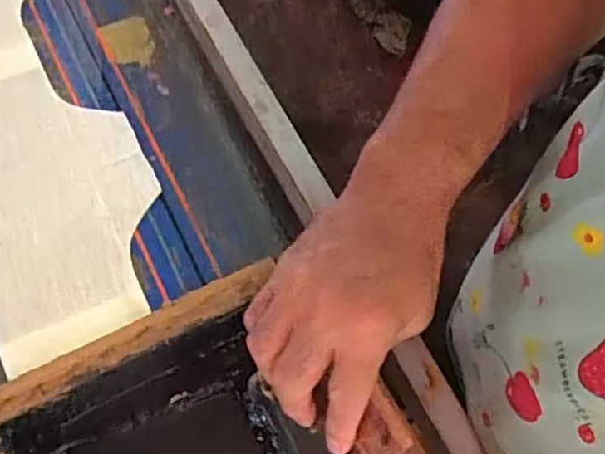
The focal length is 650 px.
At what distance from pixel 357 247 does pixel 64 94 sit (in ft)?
1.213

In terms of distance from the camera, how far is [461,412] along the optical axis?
0.484 meters

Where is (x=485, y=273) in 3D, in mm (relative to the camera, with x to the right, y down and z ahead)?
(126, 34, 442)

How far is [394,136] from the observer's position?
1.311 ft

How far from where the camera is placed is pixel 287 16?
74.39 inches

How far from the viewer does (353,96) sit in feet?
6.280

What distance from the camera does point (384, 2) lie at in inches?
75.88

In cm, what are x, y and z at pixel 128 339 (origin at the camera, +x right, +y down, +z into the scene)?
(-12.1, 8.1, 44.5)

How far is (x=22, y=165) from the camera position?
0.568 meters

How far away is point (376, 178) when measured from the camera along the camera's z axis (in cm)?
39.4

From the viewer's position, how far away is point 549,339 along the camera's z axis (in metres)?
0.365

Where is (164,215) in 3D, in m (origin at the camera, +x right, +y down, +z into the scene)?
(-0.116, -0.006, 0.554)

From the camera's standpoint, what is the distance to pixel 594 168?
0.332 meters
